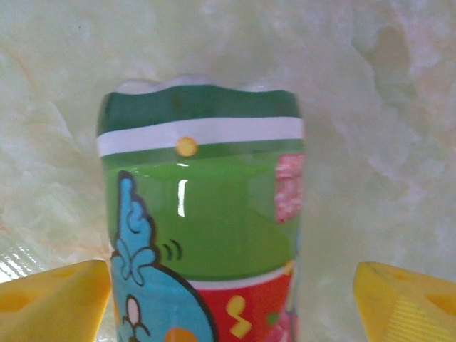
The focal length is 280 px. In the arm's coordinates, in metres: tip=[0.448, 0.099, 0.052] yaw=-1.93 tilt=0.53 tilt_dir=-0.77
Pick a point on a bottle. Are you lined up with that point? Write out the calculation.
Bottle: pixel (206, 213)
Going straight down, the gripper lands at: (231, 258)
Gap right in the image ≈ -0.012 m
Gap up in the image ≈ 0.020 m
Image right, in the arm's axes = (cos(yaw), sin(yaw)) = (cos(-1.93), sin(-1.93)) = (-0.352, -0.936)
Image up, in the arm's axes = (-sin(yaw), cos(yaw)) = (0.936, -0.352)
Move = gap right × image right + gap up × image up = -0.012 × (-0.352, -0.936) + 0.020 × (0.936, -0.352) = (0.023, 0.004) m
Goal = tip + move = (0.448, 0.099) + (0.023, 0.004) = (0.471, 0.103) m
Distance to move = √(0.023² + 0.004²) = 0.023 m
Lined up (within 0.02 m)? 0.023 ≥ 0.02, so no
